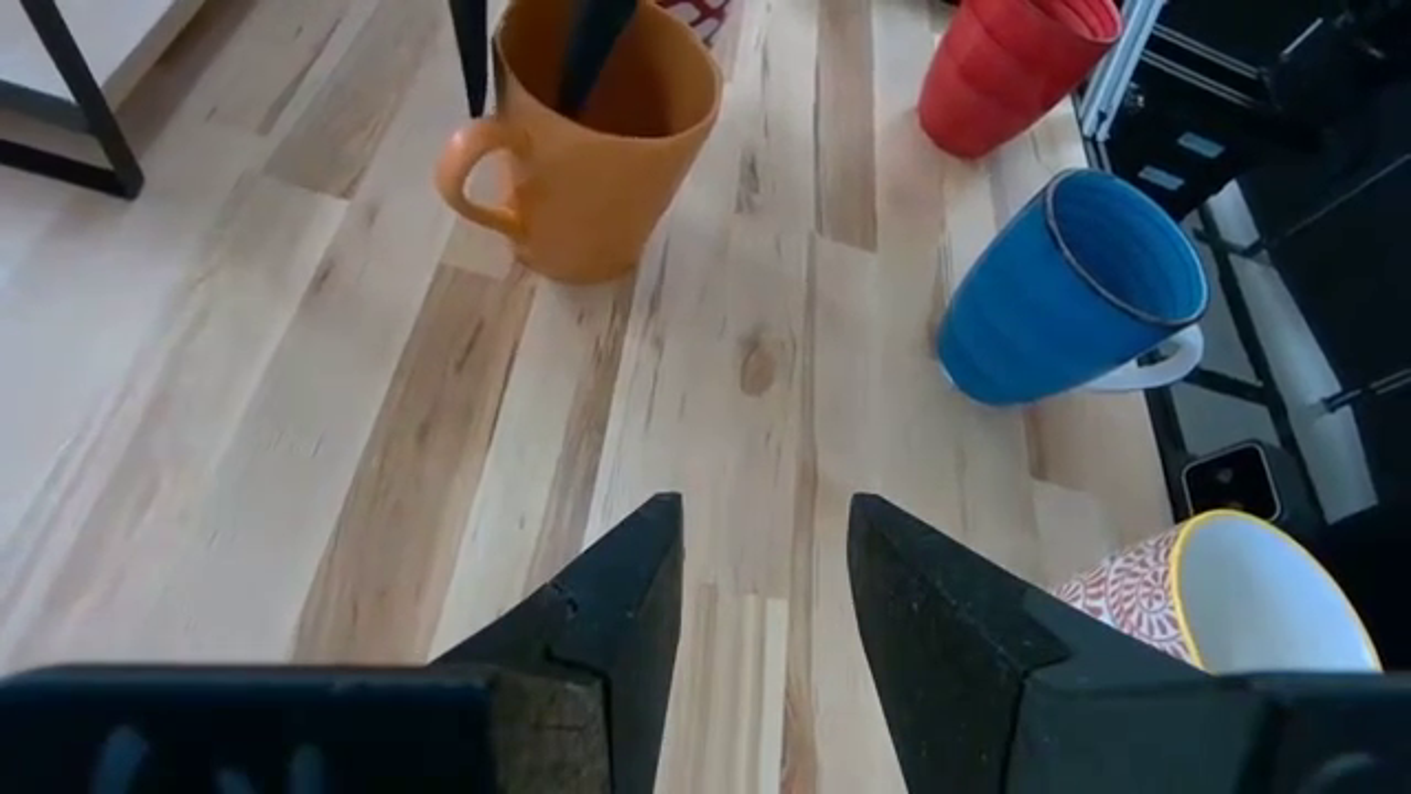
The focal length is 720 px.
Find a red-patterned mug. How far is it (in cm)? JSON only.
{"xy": [1218, 592], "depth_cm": 25.4}
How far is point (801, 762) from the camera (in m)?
0.267
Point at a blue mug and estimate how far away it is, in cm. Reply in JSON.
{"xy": [1085, 290], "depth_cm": 29.6}
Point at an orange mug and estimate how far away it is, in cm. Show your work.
Pixel: (600, 164)
Edge pixels: (497, 88), (680, 180)
Size in pixels = sqrt((680 - 497)**2 + (180 - 88)**2) = 205 px
True size ~ 7.6 cm
Distance = focal length * true size / size in pixels = 720 * 7.6 / 205 = 26.7 cm
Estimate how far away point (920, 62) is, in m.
0.528
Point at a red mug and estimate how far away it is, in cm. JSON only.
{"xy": [1021, 47], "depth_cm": 41.1}
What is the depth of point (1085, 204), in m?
0.338
